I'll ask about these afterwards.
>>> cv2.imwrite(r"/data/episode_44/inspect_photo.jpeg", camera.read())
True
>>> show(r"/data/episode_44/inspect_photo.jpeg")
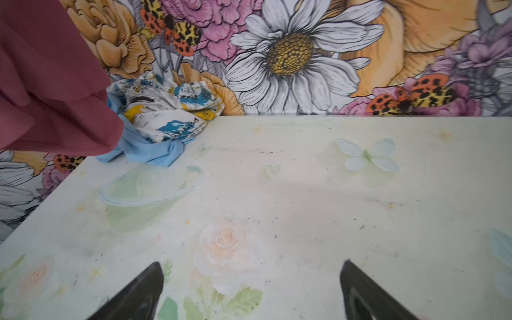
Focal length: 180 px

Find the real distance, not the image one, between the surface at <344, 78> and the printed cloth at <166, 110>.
42.1 cm.
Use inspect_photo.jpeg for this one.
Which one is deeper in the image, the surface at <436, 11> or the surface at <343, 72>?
The surface at <343, 72>.
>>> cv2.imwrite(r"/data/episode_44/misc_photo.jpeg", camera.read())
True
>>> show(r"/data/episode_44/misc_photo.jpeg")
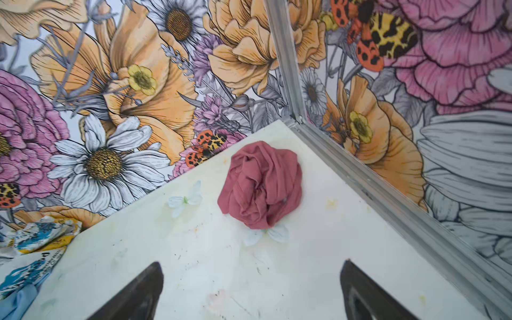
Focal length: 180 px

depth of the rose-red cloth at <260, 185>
33.8 cm.
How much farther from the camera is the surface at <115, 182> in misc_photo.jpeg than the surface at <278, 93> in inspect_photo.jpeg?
7.2 cm.
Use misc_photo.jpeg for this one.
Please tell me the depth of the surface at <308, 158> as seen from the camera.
40.5 cm.
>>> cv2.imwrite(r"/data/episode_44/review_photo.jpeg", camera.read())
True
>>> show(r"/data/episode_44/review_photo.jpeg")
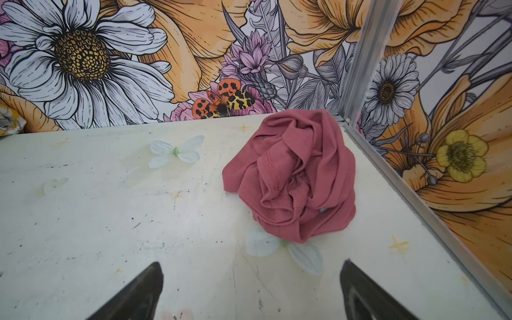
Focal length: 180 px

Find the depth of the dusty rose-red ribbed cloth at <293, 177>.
20.4 cm.
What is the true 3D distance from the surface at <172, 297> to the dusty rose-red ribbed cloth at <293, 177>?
16.6 cm.
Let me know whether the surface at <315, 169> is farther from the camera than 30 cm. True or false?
False.
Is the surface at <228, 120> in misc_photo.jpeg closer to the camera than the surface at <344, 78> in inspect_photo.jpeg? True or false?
False.
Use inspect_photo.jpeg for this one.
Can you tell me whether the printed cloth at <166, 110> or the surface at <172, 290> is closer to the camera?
The surface at <172, 290>.
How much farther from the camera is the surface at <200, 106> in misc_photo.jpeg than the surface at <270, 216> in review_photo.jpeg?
29.8 cm.
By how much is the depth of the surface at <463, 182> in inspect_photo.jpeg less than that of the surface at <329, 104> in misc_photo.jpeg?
13.2 cm.
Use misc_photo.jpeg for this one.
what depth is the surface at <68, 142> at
44.8 cm.
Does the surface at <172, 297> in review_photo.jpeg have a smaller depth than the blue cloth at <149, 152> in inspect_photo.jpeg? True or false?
True.
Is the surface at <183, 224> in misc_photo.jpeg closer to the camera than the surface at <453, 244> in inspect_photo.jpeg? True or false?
False.
